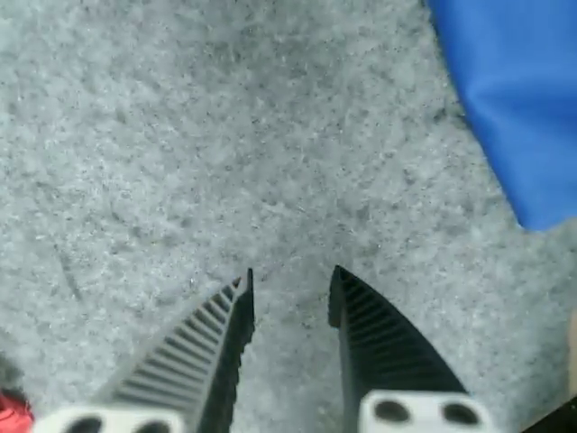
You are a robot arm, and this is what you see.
1. What's the depth to the spot at pixel [410, 70]? (in cm) Leave out the unit.
15.1
2. Is the spot at pixel [96, 330] set back farther from the camera than the spot at pixel [298, 144]? Return a boolean.
True
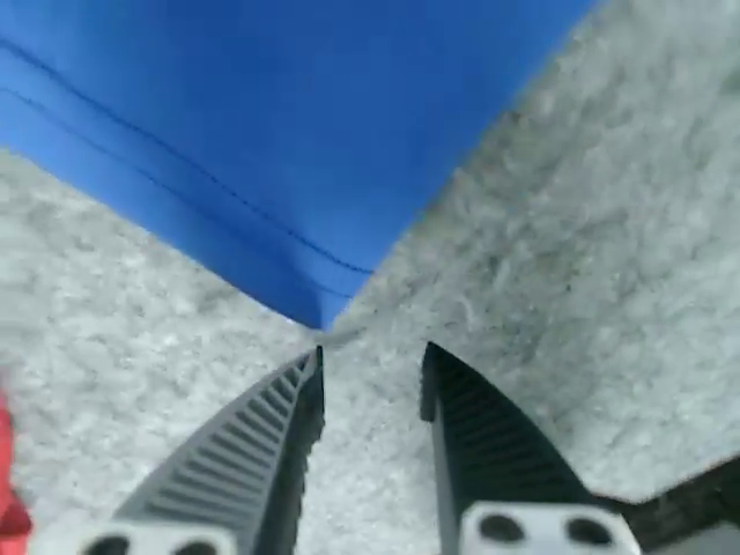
3. What's the depth to the spot at pixel [50, 287]? (in cm) Leave out the unit.
13.4
4. Is the spot at pixel [161, 271] set back farther from the camera than the spot at pixel [81, 405]? Return a boolean.
False
